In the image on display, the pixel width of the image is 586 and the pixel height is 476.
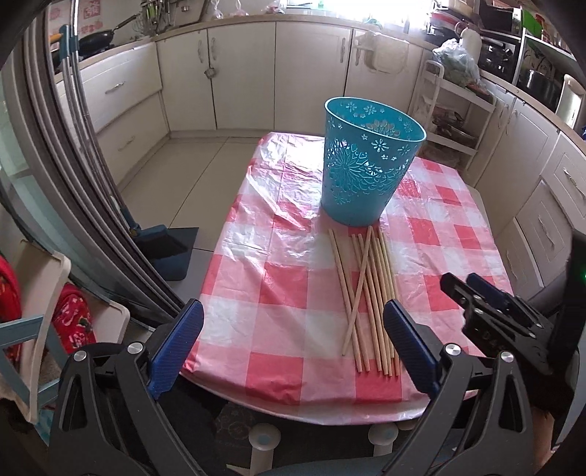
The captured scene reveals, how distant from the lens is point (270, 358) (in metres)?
0.20

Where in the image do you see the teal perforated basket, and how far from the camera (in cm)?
[366,164], 23.2 cm

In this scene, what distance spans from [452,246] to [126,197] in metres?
1.34

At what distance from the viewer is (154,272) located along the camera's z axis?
0.46 metres

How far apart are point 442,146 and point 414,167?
2.641ft

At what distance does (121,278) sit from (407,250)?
51.0 cm

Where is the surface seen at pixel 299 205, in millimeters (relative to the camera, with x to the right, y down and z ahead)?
(12, -49, 344)

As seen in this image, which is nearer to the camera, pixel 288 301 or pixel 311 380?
pixel 311 380

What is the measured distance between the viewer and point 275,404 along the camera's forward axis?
179mm

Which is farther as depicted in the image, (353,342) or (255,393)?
(353,342)

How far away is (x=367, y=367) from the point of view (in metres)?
0.20

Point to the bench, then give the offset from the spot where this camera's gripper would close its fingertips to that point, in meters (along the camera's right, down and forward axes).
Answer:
(256, 293), offset (-0.040, 0.029, 0.118)

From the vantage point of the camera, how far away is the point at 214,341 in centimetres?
20.7

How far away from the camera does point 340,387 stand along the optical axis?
0.605 ft

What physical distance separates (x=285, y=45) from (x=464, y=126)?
1.02m

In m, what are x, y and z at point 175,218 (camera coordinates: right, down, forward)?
(-0.497, -0.080, 0.877)

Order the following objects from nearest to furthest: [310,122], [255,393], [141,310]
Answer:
[255,393] → [141,310] → [310,122]

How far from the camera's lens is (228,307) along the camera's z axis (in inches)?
9.22

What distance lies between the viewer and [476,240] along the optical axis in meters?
0.32
